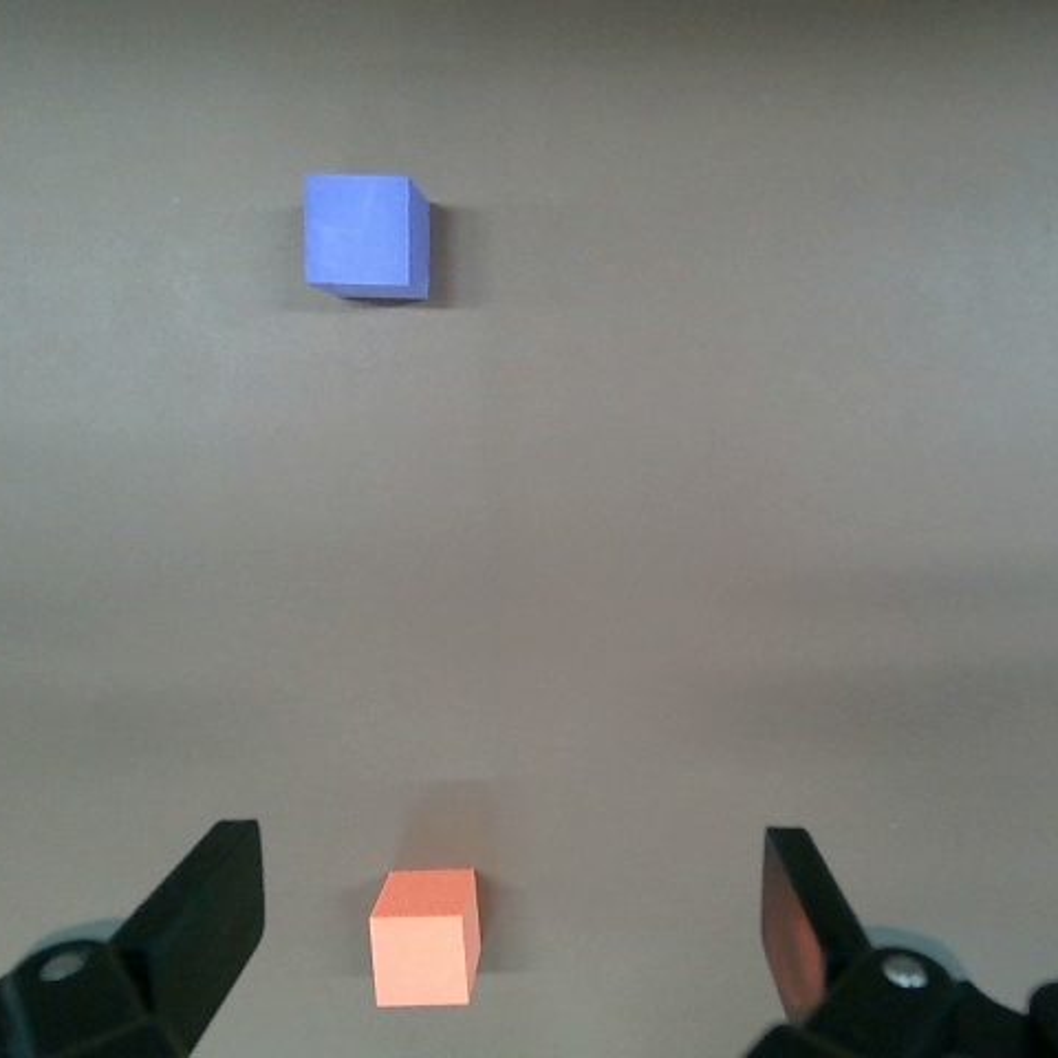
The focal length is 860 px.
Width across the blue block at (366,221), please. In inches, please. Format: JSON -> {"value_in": 2.7}
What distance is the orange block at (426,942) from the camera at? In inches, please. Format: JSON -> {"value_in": 21.6}
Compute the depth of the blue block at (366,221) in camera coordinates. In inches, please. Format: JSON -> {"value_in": 18.9}
